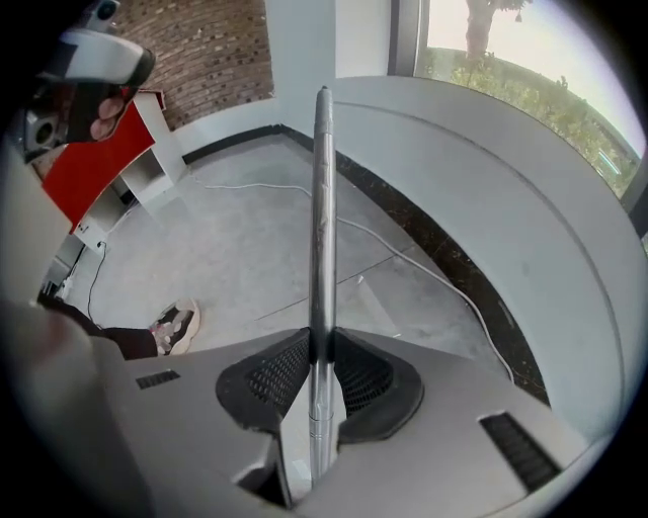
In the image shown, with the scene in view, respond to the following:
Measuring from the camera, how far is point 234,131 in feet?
3.378

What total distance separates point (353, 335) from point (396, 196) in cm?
43.0

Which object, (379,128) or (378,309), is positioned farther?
(379,128)

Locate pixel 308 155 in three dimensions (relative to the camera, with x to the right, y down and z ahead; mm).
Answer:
(-89, -568, 772)

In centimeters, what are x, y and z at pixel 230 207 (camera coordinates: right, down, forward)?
(-36.7, -18.8, 53.2)

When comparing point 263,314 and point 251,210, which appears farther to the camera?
point 251,210

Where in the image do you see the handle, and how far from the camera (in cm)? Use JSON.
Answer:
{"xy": [322, 223], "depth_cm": 10.9}

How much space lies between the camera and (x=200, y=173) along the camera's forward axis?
808mm

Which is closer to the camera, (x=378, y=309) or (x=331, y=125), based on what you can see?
(x=331, y=125)

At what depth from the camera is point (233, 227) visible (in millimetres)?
467

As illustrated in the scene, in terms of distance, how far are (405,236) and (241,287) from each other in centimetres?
46.7

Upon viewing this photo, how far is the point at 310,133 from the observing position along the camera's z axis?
71.1 centimetres

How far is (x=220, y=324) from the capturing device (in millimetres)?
297

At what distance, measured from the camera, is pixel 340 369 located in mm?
97

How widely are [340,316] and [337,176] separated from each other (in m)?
0.559

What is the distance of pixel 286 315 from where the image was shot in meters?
0.312

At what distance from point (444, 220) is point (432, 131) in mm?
199

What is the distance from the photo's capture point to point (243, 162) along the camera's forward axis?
804 millimetres
